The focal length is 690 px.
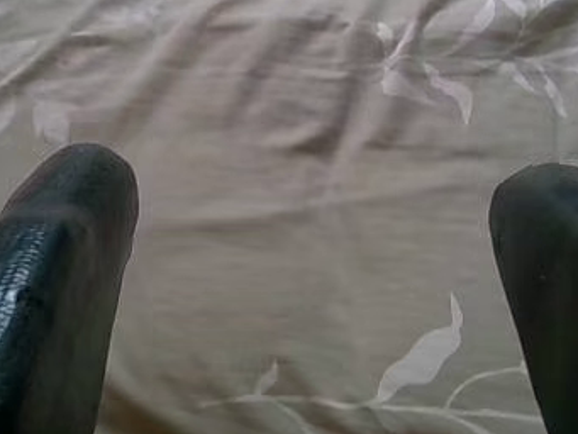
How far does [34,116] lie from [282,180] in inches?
7.38

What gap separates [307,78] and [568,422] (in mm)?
375

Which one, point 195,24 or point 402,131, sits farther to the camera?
point 195,24

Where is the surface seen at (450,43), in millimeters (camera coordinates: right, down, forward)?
(105, -113, 432)

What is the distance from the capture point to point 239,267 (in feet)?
1.330

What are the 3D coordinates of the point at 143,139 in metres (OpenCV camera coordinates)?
(-0.098, -0.052, 0.444)

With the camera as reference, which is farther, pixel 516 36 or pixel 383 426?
pixel 516 36

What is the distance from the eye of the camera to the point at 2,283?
0.064 metres

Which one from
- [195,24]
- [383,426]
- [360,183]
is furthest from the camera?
[195,24]

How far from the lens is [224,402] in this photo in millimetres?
383

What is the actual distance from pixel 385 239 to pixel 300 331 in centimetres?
7.2

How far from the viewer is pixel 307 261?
401mm

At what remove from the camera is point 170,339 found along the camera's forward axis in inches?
15.58

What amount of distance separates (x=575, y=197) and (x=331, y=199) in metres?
0.328

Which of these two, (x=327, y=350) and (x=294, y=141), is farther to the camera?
(x=294, y=141)

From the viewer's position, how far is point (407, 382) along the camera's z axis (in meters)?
0.369

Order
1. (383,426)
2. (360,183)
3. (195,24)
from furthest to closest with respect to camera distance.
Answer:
1. (195,24)
2. (360,183)
3. (383,426)

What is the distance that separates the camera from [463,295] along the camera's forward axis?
0.379 meters

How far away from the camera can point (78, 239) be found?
73 mm

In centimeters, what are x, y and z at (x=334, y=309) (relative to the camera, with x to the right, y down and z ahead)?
(2.6, 5.2, 38.9)

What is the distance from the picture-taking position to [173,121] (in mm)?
446

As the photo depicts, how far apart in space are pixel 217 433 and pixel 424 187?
184 mm

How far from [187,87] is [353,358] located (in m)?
0.210
